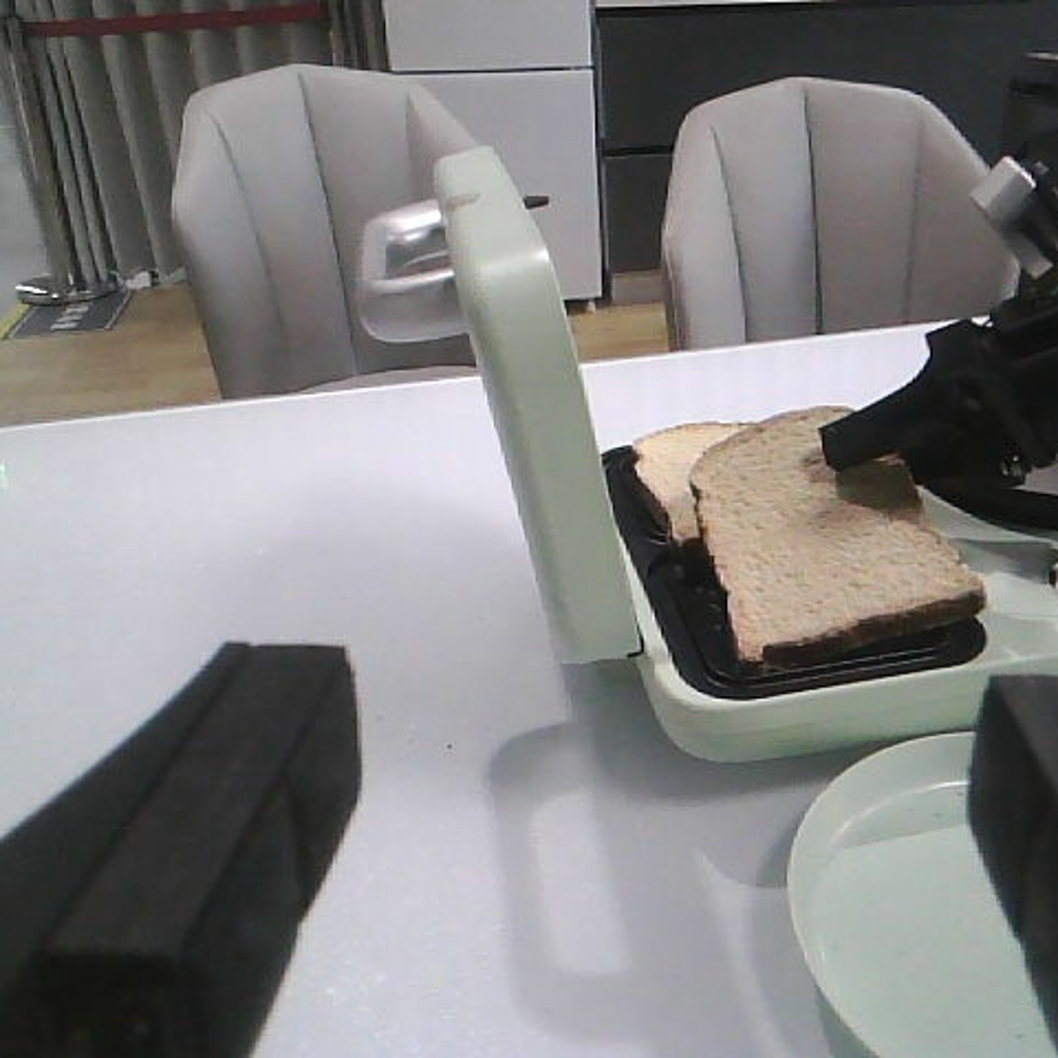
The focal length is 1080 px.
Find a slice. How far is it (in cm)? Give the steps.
Position in the image: (832, 563)
Opposite edges: (714, 566), (920, 502)
Apparent span = √((920 − 714)² + (566 − 502)²) = 216 px
True span ≈ 10.2 cm
Distance = focal length × true span ÷ apparent span = 1080 × 10.2 ÷ 216 = 51.0 cm
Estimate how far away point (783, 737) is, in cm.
43.7
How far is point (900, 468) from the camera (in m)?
0.512
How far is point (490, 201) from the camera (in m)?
0.402
